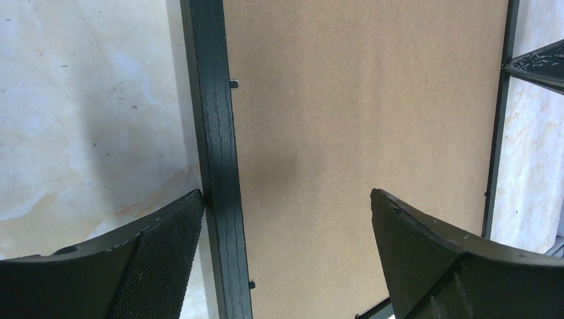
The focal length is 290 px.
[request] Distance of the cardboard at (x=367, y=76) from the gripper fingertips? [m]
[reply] 0.110
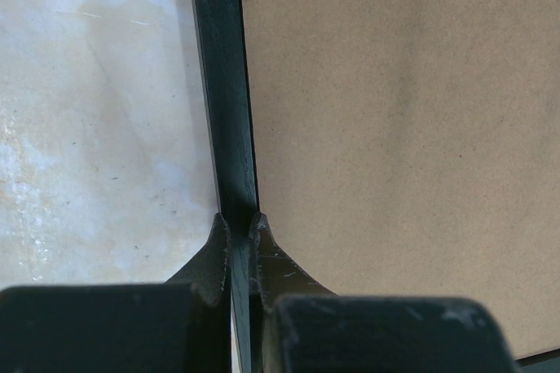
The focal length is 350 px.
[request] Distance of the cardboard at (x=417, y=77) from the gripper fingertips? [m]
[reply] 0.099
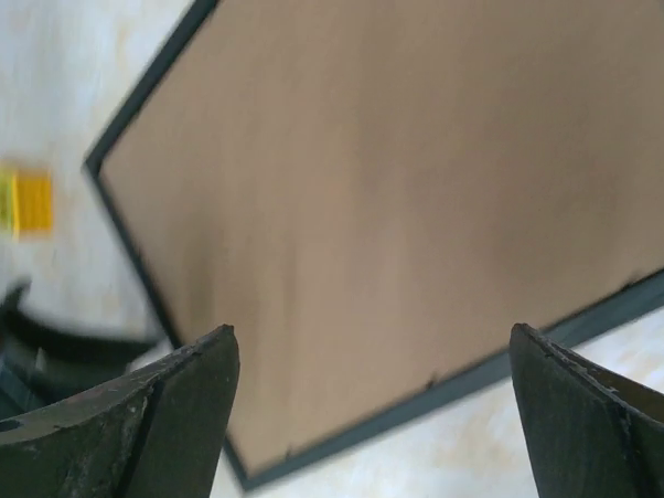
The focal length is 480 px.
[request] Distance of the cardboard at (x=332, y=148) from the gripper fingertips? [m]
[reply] 0.200
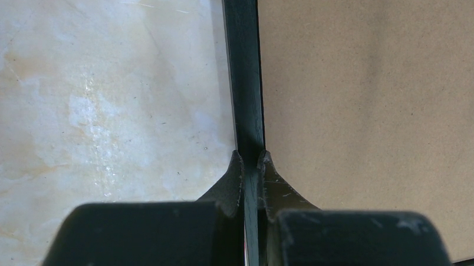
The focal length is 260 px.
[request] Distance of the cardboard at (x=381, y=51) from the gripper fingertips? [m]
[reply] 0.103
